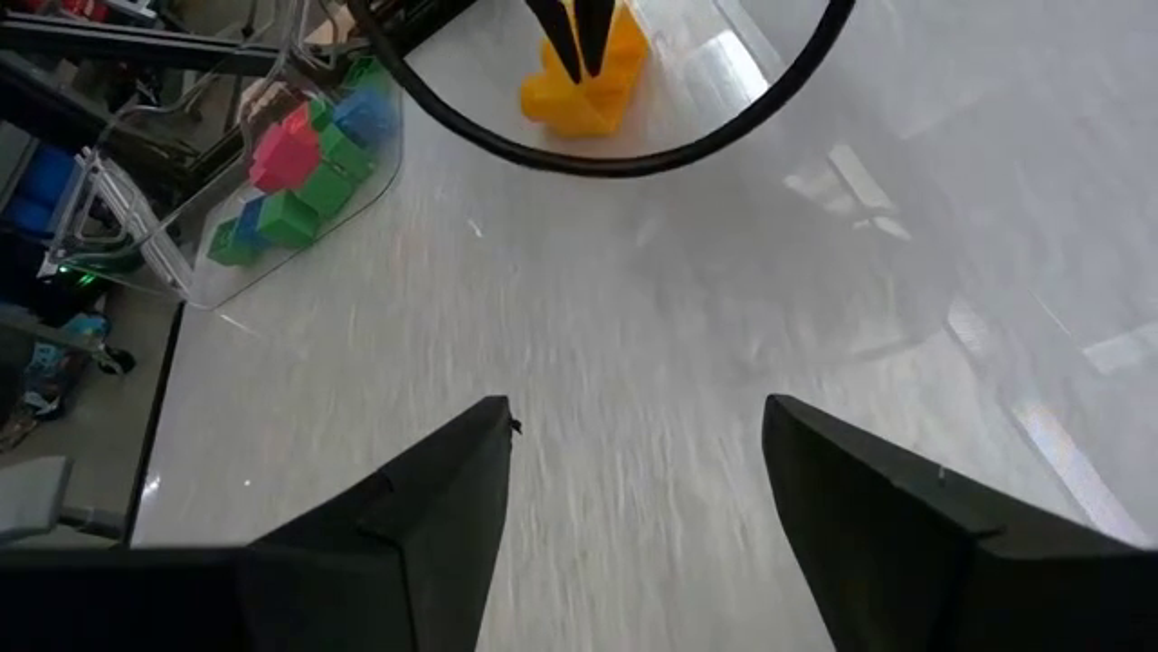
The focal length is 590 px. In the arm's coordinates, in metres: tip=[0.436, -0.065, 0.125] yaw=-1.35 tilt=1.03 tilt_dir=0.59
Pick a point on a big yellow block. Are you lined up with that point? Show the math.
Big yellow block: at (581, 107)
Going straight down, the gripper lands at: (795, 549)
Offset right in the picture ≈ -0.064 m
Offset up in the picture ≈ 0.236 m
Picture right, in the arm's axes = (cos(yaw), sin(yaw)) = (cos(-1.35), sin(-1.35)) = (0.219, -0.976)
Picture up, in the arm's axes = (-sin(yaw), cos(yaw)) = (0.976, 0.219)
Move = offset right × picture right + offset up × picture up = -0.064 × (0.219, -0.976) + 0.236 × (0.976, 0.219) = (0.216, 0.114) m
Goal = tip + move = (0.436, -0.065) + (0.216, 0.114) = (0.652, 0.049) m
Distance to move = √(0.216² + 0.114²) = 0.244 m
Lined up (within 0.02 m)? 0.244 ≥ 0.02, so no
